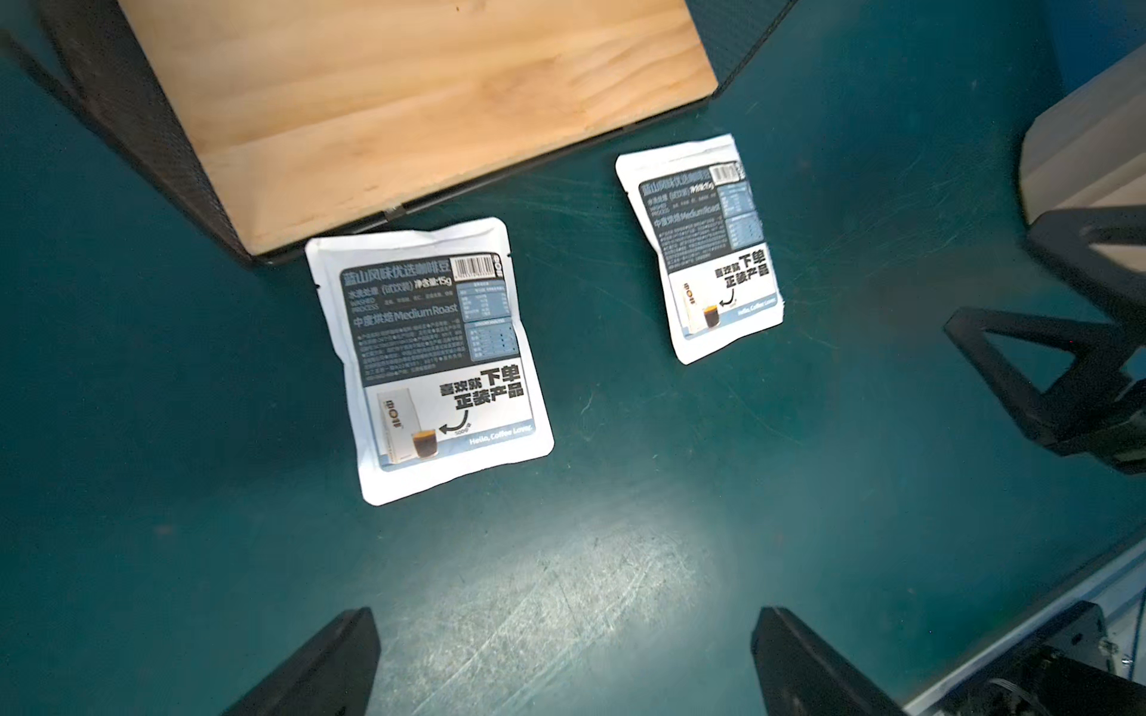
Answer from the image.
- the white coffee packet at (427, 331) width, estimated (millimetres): 90
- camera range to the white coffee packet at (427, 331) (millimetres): 204
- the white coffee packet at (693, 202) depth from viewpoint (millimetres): 249
